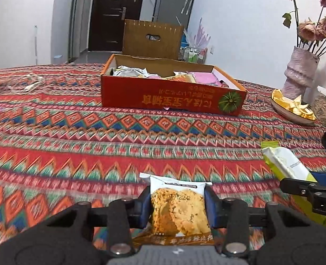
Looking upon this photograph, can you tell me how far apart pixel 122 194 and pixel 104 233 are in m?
0.058

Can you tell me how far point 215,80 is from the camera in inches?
22.21

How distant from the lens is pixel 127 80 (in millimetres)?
380

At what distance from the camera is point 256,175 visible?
288 mm

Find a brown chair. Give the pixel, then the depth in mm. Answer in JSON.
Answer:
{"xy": [153, 39], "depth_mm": 1208}

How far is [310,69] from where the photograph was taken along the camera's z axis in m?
0.605

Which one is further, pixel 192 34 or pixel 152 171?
pixel 192 34

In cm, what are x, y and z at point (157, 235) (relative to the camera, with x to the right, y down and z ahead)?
(-0.4, 6.2, 10.8)

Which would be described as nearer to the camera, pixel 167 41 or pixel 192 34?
pixel 167 41

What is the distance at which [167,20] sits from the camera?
2.742m

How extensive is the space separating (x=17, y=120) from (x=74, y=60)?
12.258 feet

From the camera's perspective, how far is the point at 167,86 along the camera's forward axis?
39.9cm

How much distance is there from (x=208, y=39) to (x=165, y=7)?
3.841 ft

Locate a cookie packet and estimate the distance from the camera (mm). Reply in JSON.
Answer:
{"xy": [179, 211], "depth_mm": 121}

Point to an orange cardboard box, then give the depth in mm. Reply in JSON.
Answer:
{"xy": [173, 98], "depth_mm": 417}

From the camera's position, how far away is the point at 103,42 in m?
4.287

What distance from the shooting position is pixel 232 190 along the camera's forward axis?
256mm

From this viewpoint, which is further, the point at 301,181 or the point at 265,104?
the point at 265,104

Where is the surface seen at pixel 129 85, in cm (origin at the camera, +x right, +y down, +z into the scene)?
(-6.8, -9.5, 38.6)

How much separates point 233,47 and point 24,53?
2.753 metres
